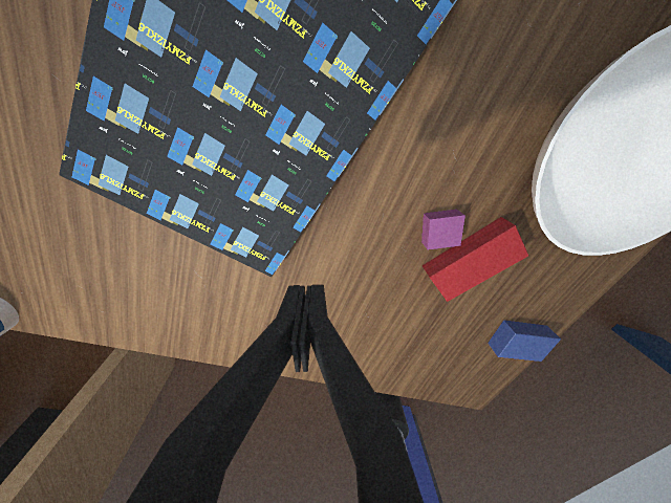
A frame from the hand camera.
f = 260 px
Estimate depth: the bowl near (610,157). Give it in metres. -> 0.226
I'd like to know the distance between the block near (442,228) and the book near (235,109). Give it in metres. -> 0.193
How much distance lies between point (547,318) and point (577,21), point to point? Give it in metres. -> 0.301
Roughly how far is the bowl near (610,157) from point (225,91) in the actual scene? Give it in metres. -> 0.318
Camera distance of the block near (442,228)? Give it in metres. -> 0.237
